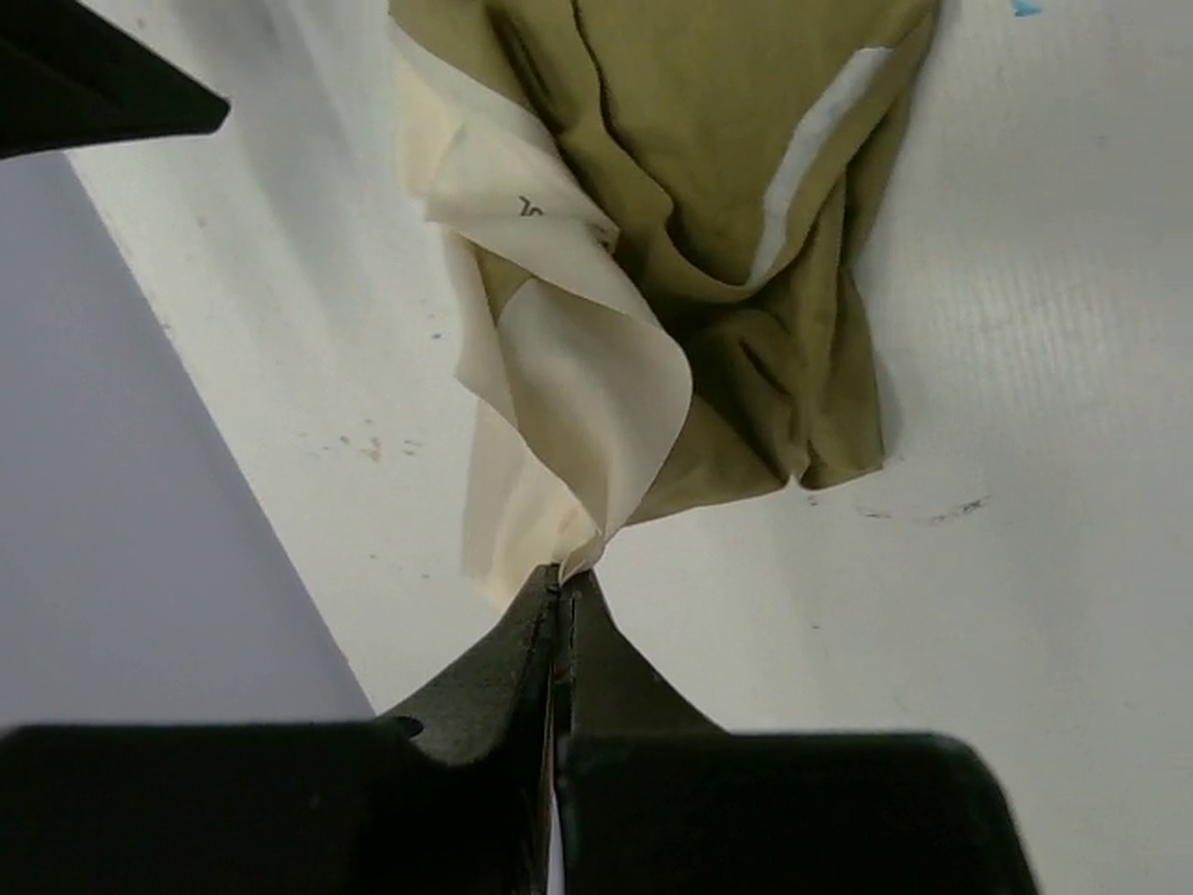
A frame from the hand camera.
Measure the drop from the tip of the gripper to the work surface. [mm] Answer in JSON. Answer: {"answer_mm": 133}
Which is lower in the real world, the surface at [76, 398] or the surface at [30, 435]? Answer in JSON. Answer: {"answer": "surface at [76, 398]"}
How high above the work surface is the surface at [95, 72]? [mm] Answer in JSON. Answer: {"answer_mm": 91}
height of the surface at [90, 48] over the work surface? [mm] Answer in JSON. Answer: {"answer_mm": 90}
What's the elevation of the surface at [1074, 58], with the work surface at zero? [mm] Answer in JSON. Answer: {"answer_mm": 0}
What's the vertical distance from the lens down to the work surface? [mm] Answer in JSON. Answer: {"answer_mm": 215}
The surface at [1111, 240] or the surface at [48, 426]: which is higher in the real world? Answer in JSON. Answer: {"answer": "surface at [48, 426]"}
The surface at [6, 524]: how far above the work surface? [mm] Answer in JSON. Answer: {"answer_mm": 152}
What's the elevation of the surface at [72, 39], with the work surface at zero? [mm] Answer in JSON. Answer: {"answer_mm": 94}
